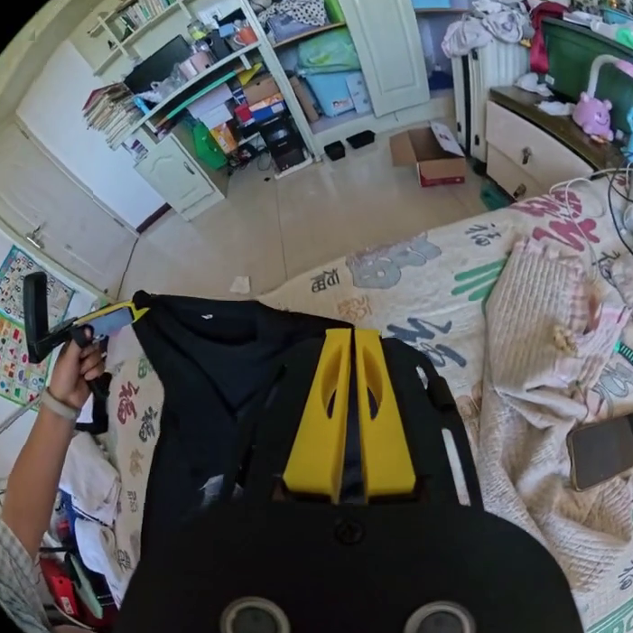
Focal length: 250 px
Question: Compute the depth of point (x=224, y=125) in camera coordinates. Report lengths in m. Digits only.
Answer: 1.544

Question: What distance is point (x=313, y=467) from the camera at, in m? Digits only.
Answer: 0.061

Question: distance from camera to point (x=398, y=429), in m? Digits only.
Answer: 0.067

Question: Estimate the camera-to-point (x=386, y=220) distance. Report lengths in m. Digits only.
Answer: 1.076

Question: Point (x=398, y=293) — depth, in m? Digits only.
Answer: 0.398

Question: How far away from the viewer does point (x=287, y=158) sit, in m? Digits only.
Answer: 1.544

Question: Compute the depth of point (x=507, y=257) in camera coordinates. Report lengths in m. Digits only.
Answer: 0.335

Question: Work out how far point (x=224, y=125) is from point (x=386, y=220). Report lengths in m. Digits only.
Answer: 1.482

